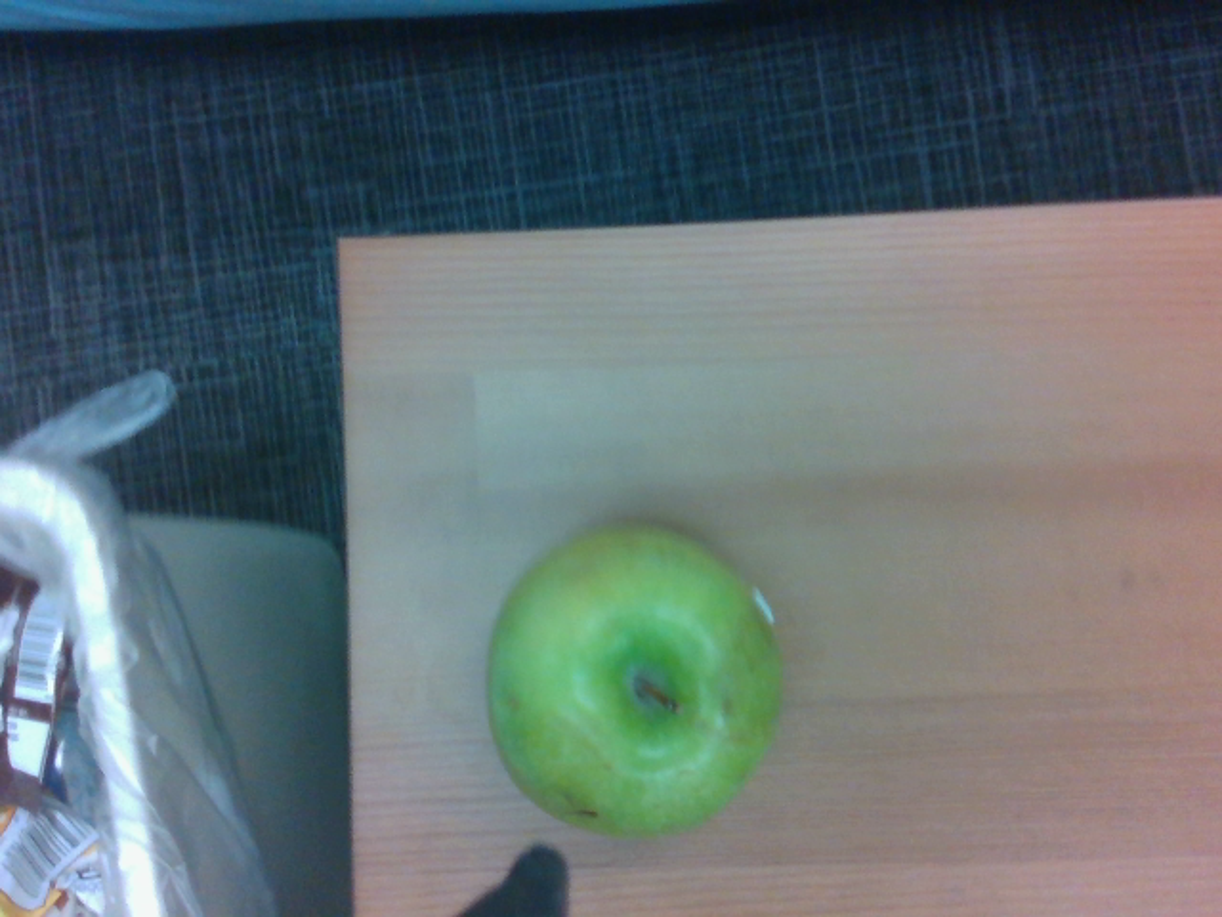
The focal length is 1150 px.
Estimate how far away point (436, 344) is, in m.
0.323
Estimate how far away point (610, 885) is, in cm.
30.5
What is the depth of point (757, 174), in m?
0.784
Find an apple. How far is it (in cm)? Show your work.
Pixel: (634, 660)
Edge pixels: (633, 524), (633, 835)
Size in the image = 835 - 524 = 311 px
True size ≈ 7.0 cm
Depth = focal length × true size / size in the image = 1150 × 7.0 / 311 = 25.9 cm
